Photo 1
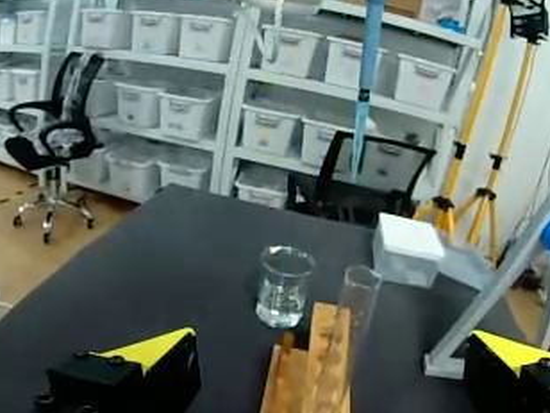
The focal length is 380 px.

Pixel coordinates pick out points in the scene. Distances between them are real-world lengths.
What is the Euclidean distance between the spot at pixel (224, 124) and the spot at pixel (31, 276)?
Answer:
About 4 ft, straight-line.
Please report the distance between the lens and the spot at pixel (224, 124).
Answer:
Close to 6 ft.
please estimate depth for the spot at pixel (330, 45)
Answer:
The spot at pixel (330, 45) sits about 6 ft away.
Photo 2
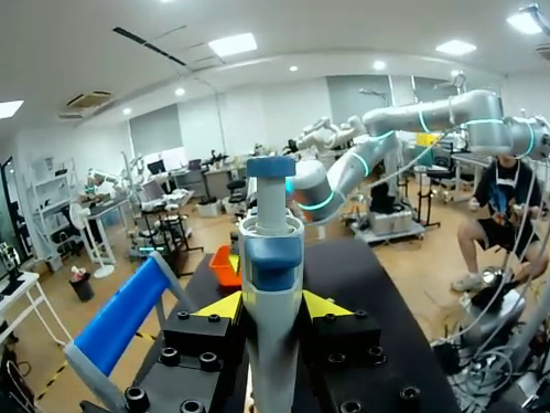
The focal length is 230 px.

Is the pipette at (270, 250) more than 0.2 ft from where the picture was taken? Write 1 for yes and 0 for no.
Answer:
1
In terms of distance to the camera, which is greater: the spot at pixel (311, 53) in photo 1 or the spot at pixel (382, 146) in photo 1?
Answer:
The spot at pixel (311, 53) in photo 1, by depth.
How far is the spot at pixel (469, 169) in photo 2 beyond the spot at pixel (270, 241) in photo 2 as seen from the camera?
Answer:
It's 13 ft farther away.
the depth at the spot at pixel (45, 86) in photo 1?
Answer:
Approximately 7 ft.
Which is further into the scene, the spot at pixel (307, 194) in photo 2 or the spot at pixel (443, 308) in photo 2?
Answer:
That would be the spot at pixel (443, 308) in photo 2.
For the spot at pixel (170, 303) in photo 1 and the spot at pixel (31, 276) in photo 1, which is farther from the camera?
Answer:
the spot at pixel (31, 276) in photo 1
